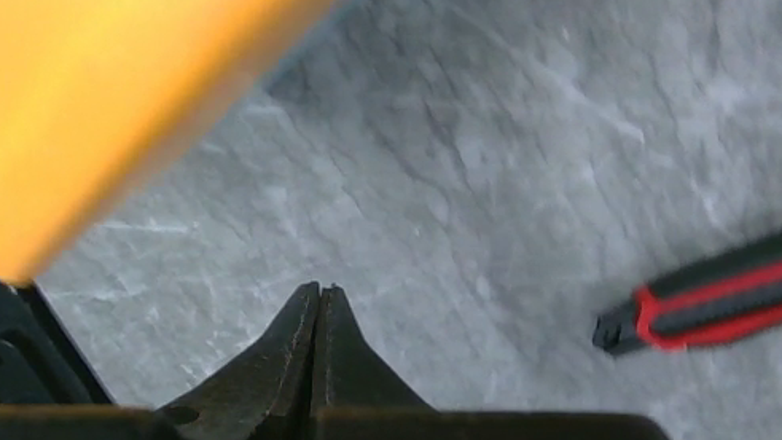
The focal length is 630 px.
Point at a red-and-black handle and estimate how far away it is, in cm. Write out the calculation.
Location: (736, 297)
Edges: (709, 259), (738, 340)
Size in the image = sqrt((738 - 709)^2 + (340 - 259)^2) = 86 px
True size: about 3.2 cm
Distance from the camera = focal length * true size / size in the image = 630 * 3.2 / 86 = 23.4 cm
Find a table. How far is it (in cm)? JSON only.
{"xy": [537, 82], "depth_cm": 21.8}
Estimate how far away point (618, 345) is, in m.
0.239
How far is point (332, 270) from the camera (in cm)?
26.2
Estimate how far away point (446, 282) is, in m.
0.255
